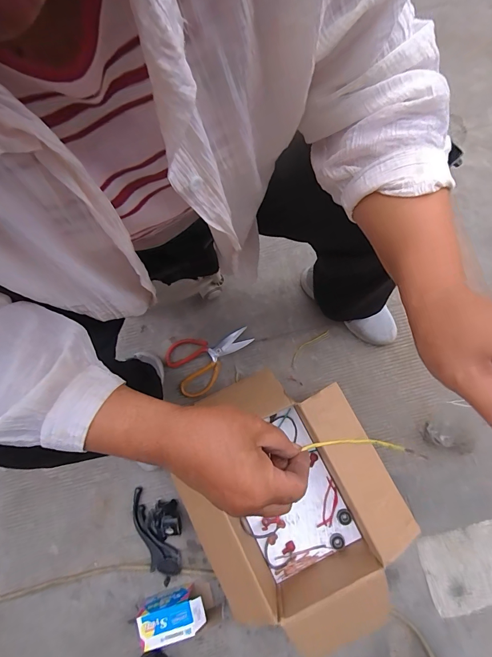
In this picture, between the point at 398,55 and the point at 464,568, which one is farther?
the point at 464,568

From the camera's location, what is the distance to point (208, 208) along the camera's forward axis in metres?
0.300

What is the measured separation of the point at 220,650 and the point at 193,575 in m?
0.149

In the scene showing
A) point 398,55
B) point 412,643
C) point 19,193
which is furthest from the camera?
point 412,643

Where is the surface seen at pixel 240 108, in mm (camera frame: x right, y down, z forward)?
(-4, -161, 248)

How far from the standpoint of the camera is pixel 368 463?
64.9 cm

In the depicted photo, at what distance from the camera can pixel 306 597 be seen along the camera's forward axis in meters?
0.644

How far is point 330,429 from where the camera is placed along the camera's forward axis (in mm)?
642

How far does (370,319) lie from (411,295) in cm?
52.4

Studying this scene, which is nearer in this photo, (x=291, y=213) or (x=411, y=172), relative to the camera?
(x=411, y=172)

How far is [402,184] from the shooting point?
0.867 feet

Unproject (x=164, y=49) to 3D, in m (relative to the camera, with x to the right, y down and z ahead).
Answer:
(-0.042, -0.142, 0.172)

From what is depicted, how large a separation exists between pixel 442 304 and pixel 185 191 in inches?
8.28

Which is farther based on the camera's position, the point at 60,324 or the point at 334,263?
the point at 334,263

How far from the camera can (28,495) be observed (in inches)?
28.89

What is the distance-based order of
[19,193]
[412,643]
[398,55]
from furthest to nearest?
[412,643], [398,55], [19,193]

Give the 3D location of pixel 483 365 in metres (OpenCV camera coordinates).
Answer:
(0.147, 0.023, 0.209)

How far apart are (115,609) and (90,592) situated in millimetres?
63

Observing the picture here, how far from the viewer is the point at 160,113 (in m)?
0.204

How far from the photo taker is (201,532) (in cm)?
63.7

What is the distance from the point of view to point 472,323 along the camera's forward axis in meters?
0.218

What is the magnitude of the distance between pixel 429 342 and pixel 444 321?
1.7 cm

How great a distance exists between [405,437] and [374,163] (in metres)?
0.639
